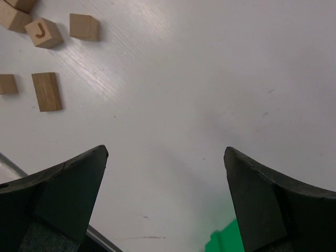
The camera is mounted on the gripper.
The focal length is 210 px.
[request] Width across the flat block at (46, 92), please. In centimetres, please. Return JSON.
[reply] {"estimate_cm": 3.4}
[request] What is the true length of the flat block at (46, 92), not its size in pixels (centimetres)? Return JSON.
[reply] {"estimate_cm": 5.8}
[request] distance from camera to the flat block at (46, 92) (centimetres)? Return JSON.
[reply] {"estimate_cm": 31.7}
